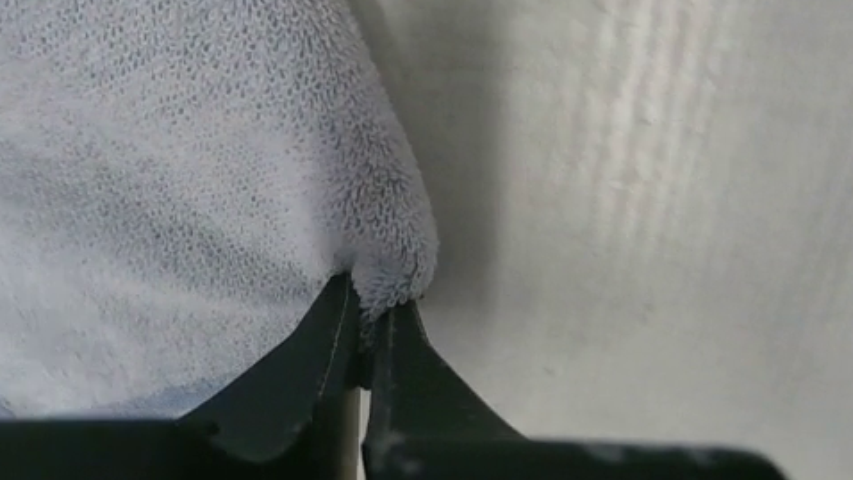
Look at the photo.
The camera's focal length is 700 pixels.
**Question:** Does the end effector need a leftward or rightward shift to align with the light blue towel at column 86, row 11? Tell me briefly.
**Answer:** left

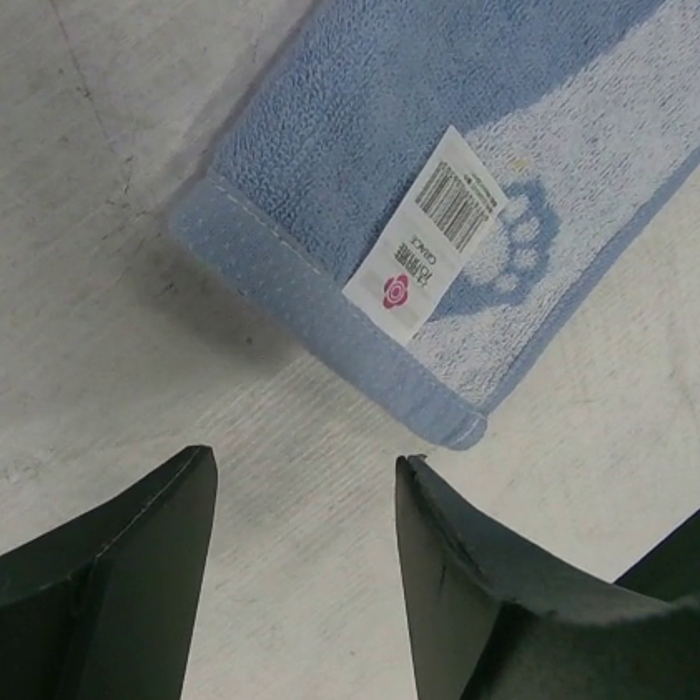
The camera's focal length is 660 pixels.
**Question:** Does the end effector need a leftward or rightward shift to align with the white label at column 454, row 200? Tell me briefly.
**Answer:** right

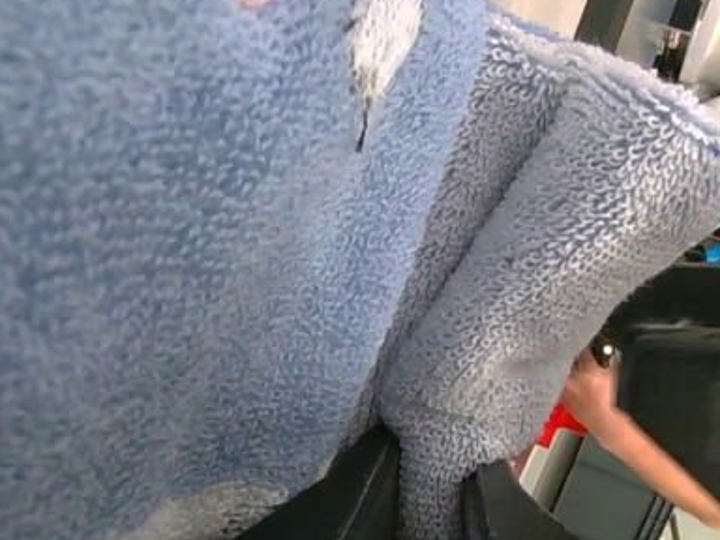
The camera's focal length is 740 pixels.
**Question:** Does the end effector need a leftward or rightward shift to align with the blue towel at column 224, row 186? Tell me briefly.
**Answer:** left

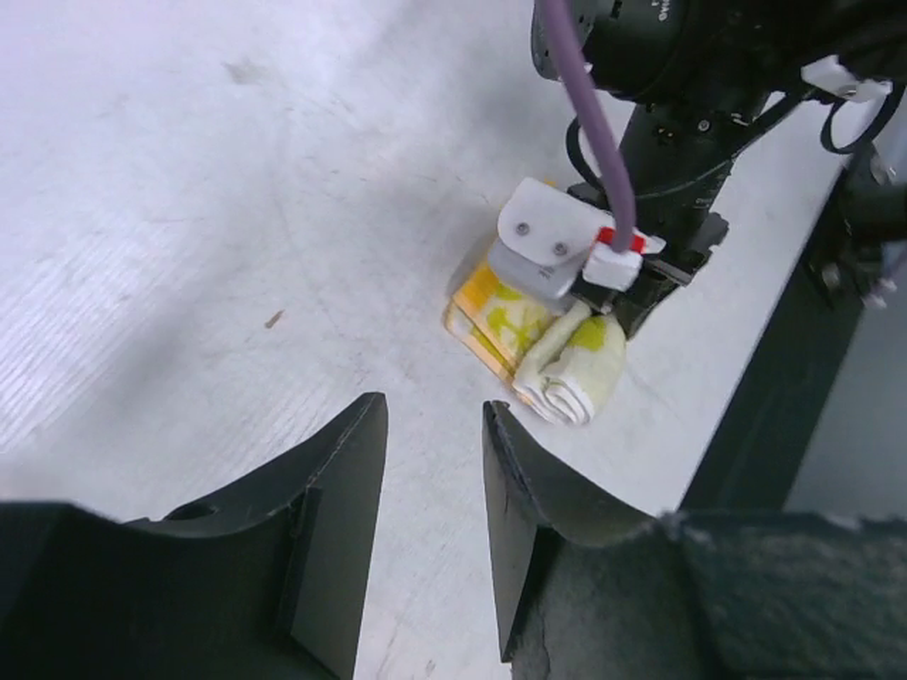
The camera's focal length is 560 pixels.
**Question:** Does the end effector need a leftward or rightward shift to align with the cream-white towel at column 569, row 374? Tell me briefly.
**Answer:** right

